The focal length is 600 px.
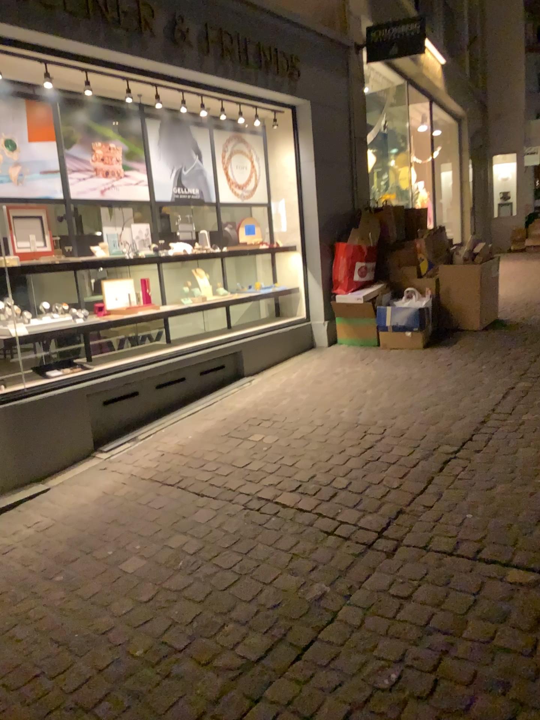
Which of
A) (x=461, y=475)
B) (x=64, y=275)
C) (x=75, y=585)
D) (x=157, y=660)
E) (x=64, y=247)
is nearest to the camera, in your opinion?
(x=157, y=660)

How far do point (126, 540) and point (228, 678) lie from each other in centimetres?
100

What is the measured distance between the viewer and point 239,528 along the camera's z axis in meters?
2.69

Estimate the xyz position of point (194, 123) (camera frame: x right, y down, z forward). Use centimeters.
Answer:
(-61, -188, 493)

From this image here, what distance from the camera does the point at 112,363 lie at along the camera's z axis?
13.3 feet

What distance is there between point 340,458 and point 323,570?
39.9 inches

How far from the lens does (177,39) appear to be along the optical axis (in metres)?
4.05

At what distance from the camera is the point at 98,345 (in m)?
4.11

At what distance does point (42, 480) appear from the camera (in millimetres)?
3463

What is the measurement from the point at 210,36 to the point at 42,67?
1.30 m

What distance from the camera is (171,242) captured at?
4.78 meters

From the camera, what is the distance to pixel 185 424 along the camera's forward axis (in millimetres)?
4051

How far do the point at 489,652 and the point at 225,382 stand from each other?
3.38 m

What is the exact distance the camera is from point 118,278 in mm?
4492

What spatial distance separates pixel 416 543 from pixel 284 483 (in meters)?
0.85

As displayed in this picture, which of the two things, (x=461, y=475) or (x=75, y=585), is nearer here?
(x=75, y=585)

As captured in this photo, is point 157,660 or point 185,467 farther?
point 185,467

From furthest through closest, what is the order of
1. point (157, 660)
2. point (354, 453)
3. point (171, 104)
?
point (171, 104)
point (354, 453)
point (157, 660)

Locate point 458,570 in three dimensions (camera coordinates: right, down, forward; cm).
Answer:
(68, 79, 215)

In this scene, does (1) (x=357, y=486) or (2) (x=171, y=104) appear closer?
(1) (x=357, y=486)

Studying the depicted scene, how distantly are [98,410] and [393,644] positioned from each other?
8.52 feet

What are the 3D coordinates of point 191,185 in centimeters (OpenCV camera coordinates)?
(-64, -137, 491)

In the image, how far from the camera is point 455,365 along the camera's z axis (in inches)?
180
